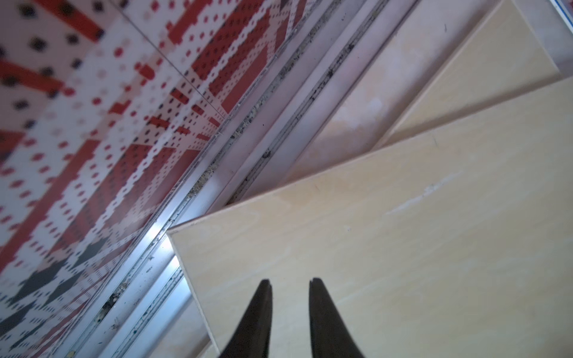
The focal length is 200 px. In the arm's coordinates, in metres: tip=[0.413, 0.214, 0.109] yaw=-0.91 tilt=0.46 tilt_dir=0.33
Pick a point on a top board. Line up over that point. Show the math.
Top board: pixel (403, 248)
Going straight down, the gripper lands at: (275, 235)
Offset right in the image: about 0.123 m
Offset up in the image: about -0.019 m
Image right, in the arm's axes = (cos(yaw), sin(yaw)) = (cos(-0.91), sin(-0.91)) = (0.614, -0.790)
Image up, in the arm's axes = (-sin(yaw), cos(yaw)) = (0.790, 0.614)
Move = offset right * image right + offset up * image up = 0.123 * (0.614, -0.790) + (-0.019) * (0.790, 0.614) = (0.061, -0.109) m
Target = tip + move = (0.413, 0.214) + (0.061, -0.109) = (0.474, 0.105) m
Length of the move = sqrt(0.061^2 + (-0.109)^2) = 0.125 m
Lined up before the move (within 0.02 m)? 0.125 >= 0.02, so no
